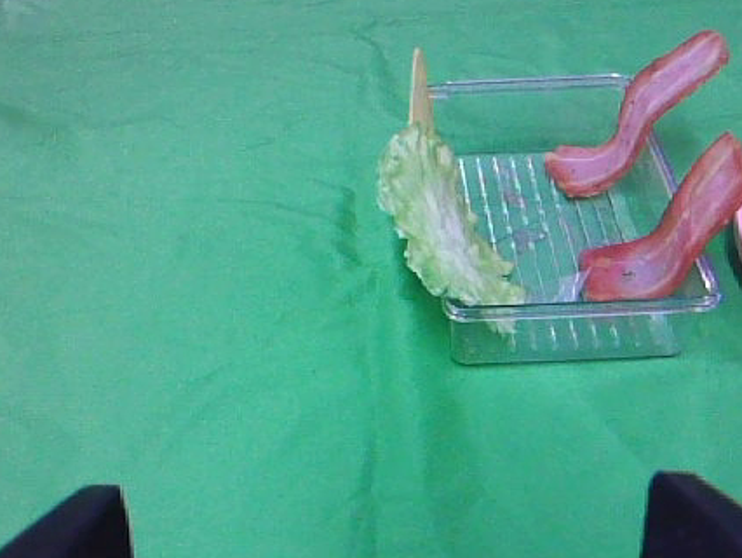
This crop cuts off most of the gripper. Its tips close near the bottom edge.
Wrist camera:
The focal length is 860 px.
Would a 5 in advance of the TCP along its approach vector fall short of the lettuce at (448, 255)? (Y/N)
Y
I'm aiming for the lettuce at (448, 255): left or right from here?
right
